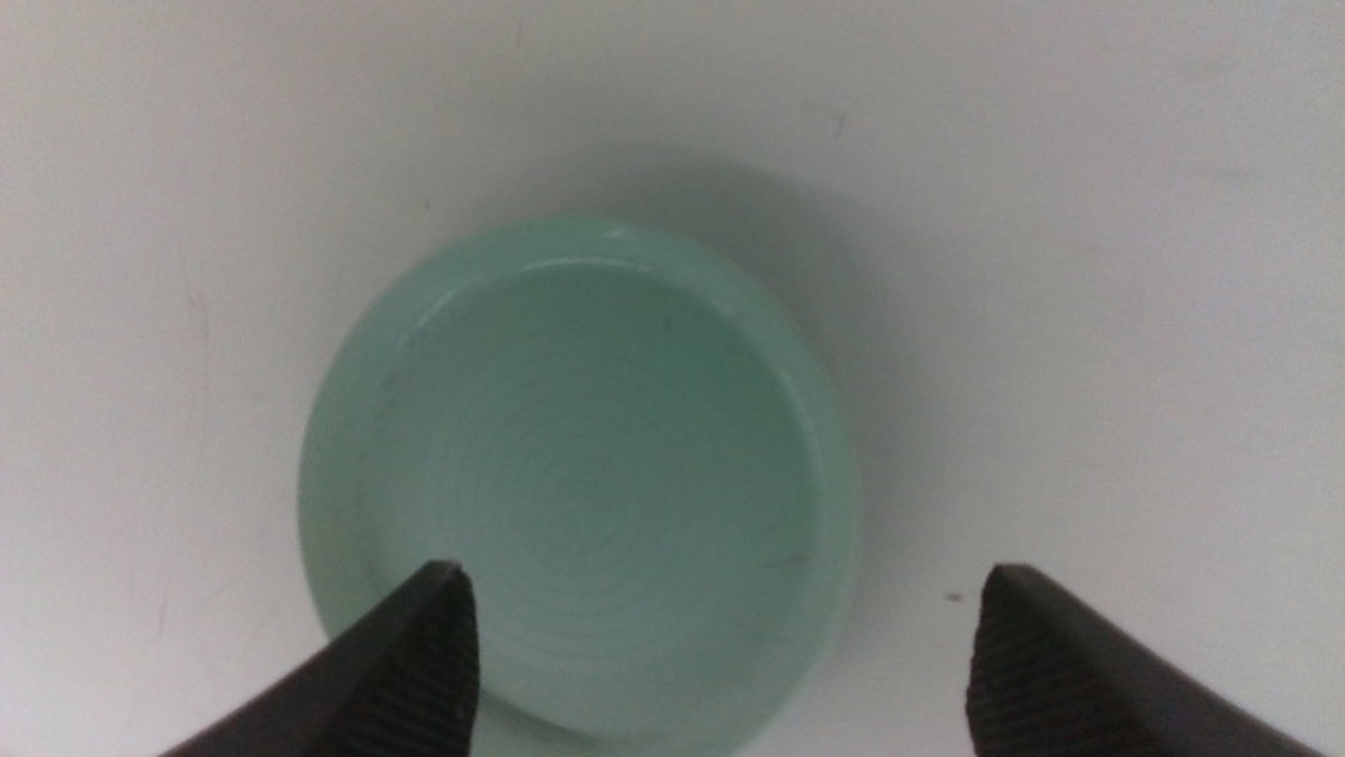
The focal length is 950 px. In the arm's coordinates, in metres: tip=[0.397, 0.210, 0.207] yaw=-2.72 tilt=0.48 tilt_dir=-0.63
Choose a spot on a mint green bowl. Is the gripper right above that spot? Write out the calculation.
Mint green bowl: pixel (576, 430)
Where the gripper would land: (832, 528)
Error right in the image ≈ -0.080 m
Error up in the image ≈ 0.028 m
Image right, in the arm's axes = (cos(yaw), sin(yaw)) = (cos(-2.72), sin(-2.72)) = (-0.912, -0.409)
Image up, in the arm's axes = (-sin(yaw), cos(yaw)) = (0.409, -0.912)
Move = error right · image right + error up · image up = -0.080 · (-0.912, -0.409) + 0.028 · (0.409, -0.912) = (0.084, 0.007) m
Target = tip + move = (0.397, 0.210) + (0.084, 0.007) = (0.481, 0.217) m
Length of the move = √(0.084² + 0.007²) = 0.084 m
Lined up (within 0.02 m)? 0.084 ≥ 0.02, so no
